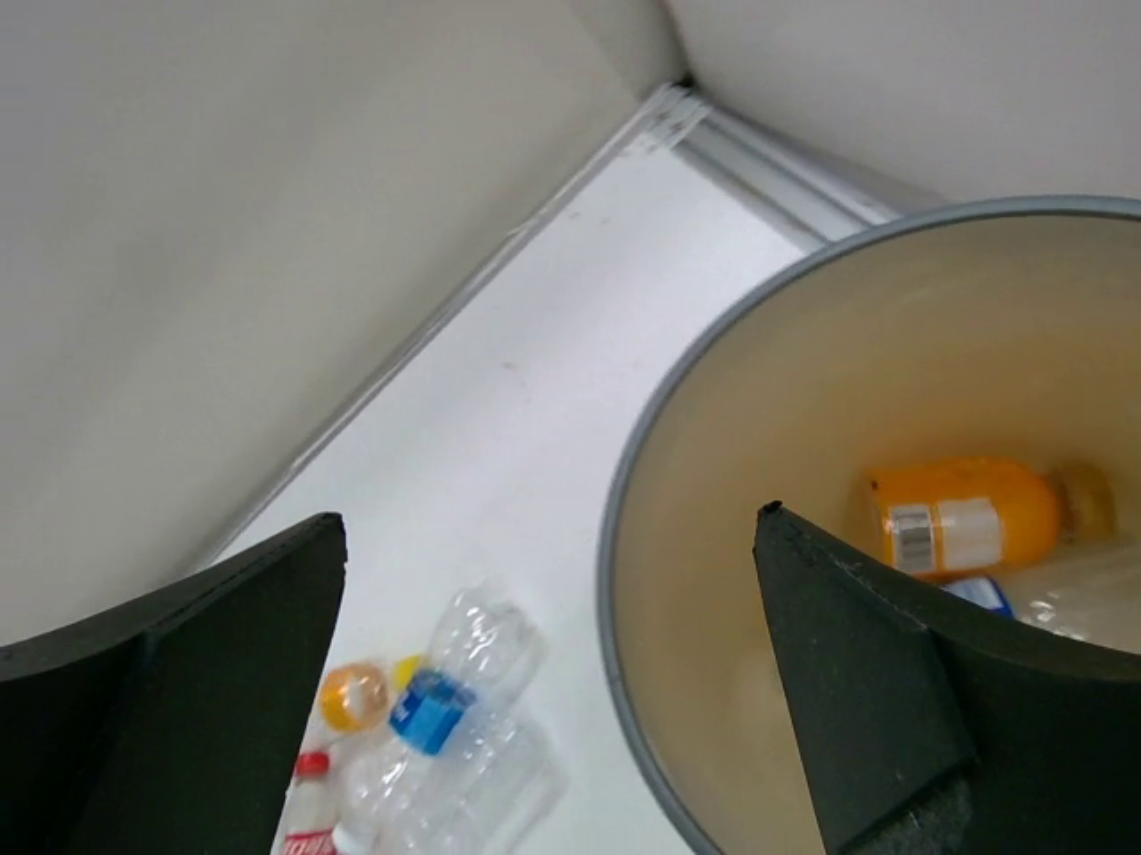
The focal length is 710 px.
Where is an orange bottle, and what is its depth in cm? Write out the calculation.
Pixel: (960, 515)
Edge pixels: (985, 459), (1001, 566)
Size in the image = √((1001 − 985)² + (566 − 459)²) = 108 px
Real size ≈ 5.6 cm
Distance = focal length × real size ÷ size in the image = 710 × 5.6 ÷ 108 = 36.8 cm
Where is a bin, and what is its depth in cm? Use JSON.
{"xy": [960, 330], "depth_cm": 27.4}
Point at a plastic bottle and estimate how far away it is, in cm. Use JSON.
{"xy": [311, 806], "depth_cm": 57.9}
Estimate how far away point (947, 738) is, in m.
0.072
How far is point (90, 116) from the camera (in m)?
0.562
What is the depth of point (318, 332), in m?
0.781
